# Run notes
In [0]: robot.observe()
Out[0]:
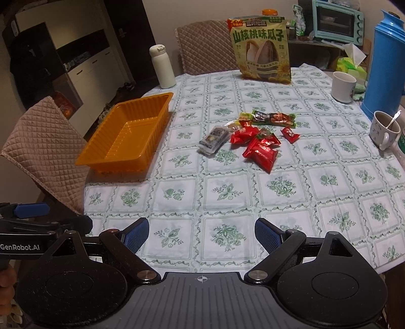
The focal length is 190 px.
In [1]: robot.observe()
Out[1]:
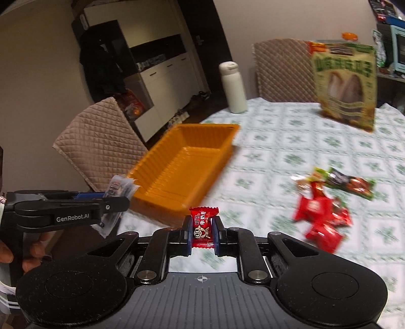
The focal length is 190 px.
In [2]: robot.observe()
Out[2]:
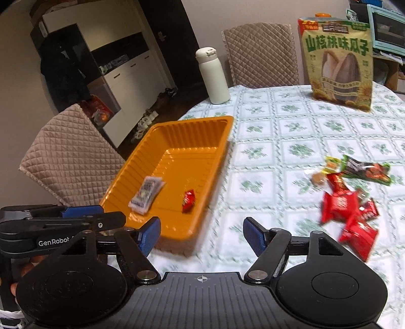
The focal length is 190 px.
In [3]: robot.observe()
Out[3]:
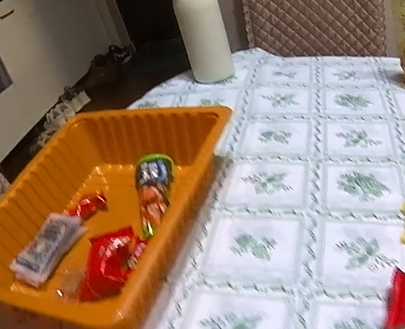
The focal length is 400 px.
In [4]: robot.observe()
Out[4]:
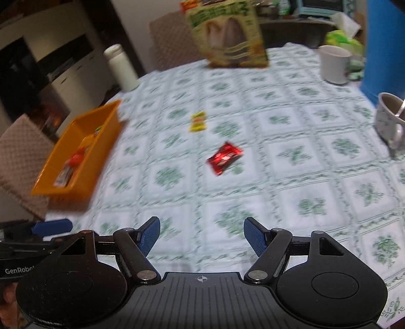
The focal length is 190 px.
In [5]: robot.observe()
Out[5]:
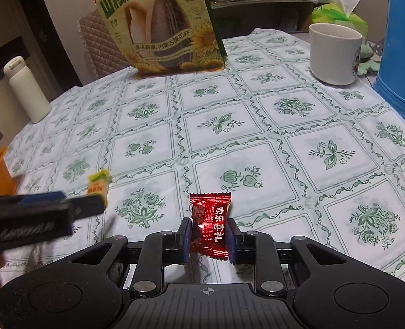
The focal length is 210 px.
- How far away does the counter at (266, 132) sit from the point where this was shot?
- 231 mm
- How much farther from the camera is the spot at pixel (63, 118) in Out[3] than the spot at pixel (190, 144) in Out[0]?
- 1902 mm
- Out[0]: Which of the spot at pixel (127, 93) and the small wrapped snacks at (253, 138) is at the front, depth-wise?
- the small wrapped snacks at (253, 138)
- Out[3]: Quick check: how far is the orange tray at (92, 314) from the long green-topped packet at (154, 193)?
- 167 mm
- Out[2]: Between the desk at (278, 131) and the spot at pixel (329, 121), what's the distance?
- 139 mm
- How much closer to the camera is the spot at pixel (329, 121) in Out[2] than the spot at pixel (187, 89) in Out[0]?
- 277 mm
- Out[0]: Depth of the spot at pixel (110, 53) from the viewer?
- 2319 mm
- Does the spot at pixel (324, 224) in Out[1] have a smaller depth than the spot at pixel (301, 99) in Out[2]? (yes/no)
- yes
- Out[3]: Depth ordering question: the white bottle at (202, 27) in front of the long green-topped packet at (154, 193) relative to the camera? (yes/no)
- no
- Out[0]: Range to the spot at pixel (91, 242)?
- 79 mm
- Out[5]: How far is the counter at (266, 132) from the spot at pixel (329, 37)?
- 166 mm
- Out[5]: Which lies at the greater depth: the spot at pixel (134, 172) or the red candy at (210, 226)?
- the spot at pixel (134, 172)
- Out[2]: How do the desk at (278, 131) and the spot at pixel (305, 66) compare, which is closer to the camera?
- the desk at (278, 131)
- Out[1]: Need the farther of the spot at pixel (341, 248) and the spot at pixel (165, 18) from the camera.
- the spot at pixel (165, 18)
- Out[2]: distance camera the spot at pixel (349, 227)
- 191 mm
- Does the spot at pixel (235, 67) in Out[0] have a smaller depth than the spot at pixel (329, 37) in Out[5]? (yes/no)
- no
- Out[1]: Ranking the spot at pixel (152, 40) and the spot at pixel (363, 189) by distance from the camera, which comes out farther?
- the spot at pixel (152, 40)
